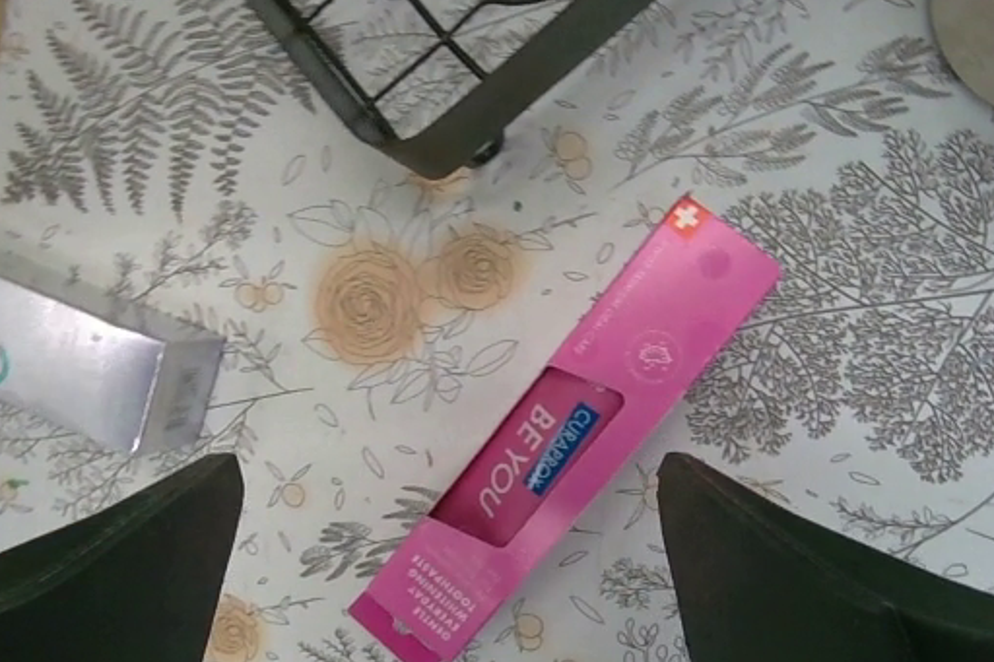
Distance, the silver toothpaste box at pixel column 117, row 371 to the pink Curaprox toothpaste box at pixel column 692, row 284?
18.9 cm

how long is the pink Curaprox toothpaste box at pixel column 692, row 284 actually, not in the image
17.0 cm

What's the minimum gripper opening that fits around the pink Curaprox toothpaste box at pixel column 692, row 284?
3.8 cm

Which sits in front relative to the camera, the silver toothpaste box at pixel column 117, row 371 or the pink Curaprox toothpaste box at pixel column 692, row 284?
The pink Curaprox toothpaste box

